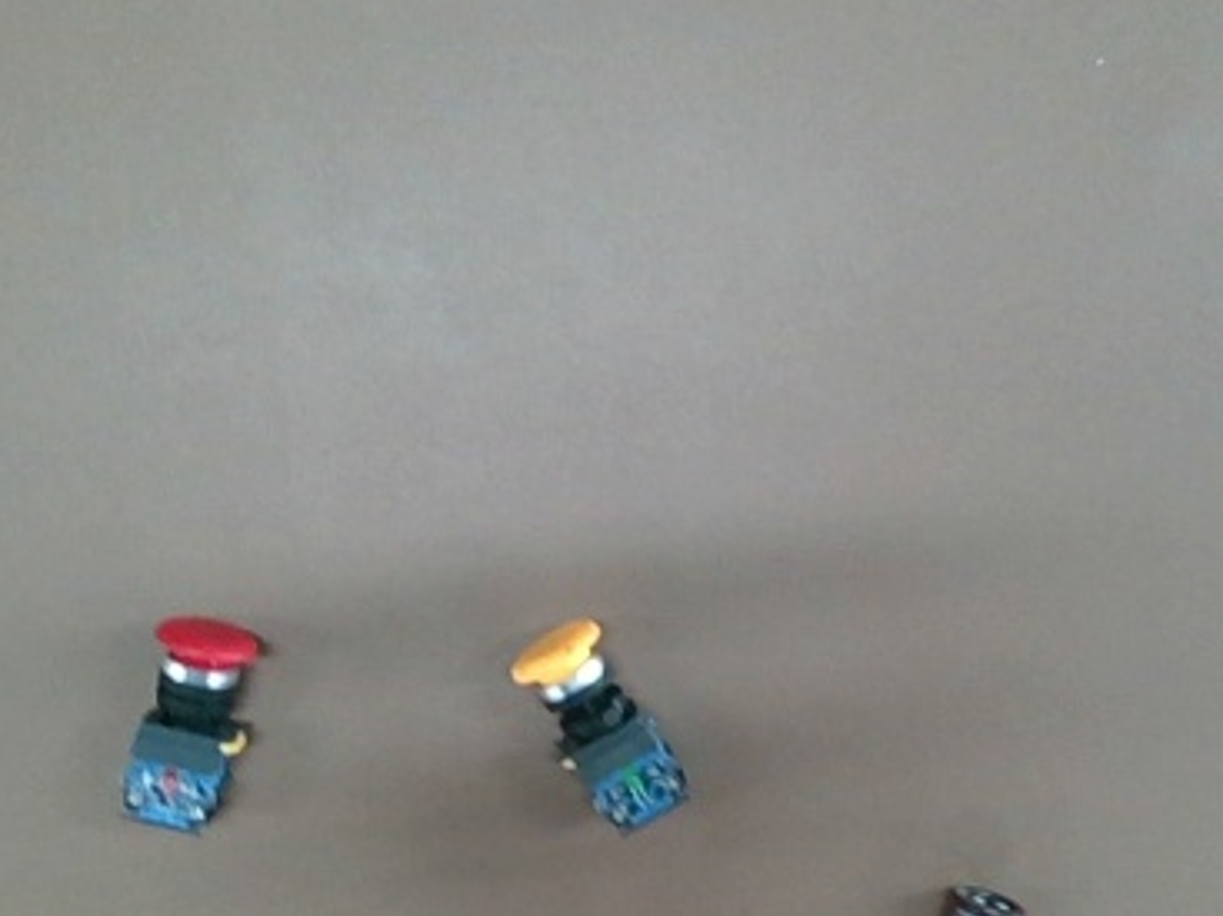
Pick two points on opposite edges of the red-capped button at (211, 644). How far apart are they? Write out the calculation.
Real size: about 3.8 cm
Endpoints: (157, 635), (258, 652)
Apparent size = sqrt((258 - 157)^2 + (652 - 635)^2) = 102 px
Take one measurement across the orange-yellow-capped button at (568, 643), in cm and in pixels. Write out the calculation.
Real size: about 3.5 cm
Endpoints: (527, 684), (591, 621)
Apparent size = sqrt((591 - 527)^2 + (684 - 621)^2) = 90 px
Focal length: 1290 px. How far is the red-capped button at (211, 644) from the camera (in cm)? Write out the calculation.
Depth = focal length * real size / apparent size = 1290 * 3.8 / 102 = 48.1 cm
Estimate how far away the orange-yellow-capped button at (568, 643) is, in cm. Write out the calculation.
Depth = focal length * real size / apparent size = 1290 * 3.5 / 90 = 50.2 cm
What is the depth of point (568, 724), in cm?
50.8
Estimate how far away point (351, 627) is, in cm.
51.8
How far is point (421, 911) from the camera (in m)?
0.541
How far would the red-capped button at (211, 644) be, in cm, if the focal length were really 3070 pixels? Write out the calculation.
Depth = focal length * real size / apparent size = 3070 * 3.8 / 102 = 114.4 cm
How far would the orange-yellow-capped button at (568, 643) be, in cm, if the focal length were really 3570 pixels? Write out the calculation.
Depth = focal length * real size / apparent size = 3570 * 3.5 / 90 = 138.8 cm
